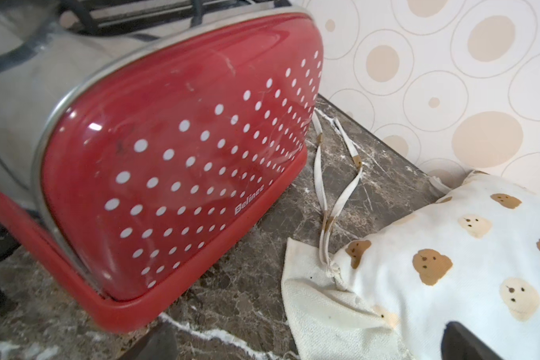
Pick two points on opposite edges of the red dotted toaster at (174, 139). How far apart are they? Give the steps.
Physical size ≈ 19.9 cm
Opposite edges: (71, 31), (254, 223)
Apparent size = √((254 - 71)² + (223 - 31)²) = 265 px
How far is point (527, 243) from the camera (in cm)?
29.3
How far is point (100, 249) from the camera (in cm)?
14.1
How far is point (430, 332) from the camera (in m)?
0.252
